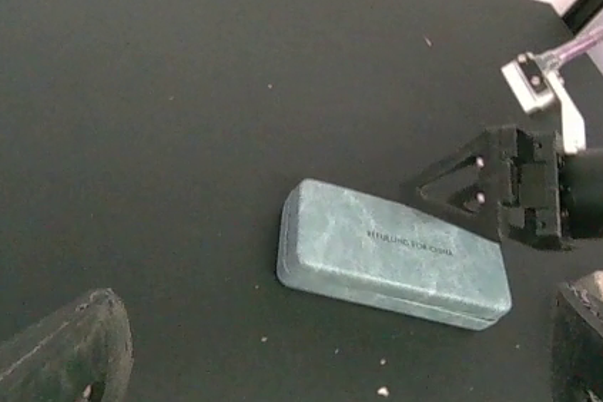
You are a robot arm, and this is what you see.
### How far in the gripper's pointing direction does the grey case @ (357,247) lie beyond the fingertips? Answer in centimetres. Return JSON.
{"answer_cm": 21.5}

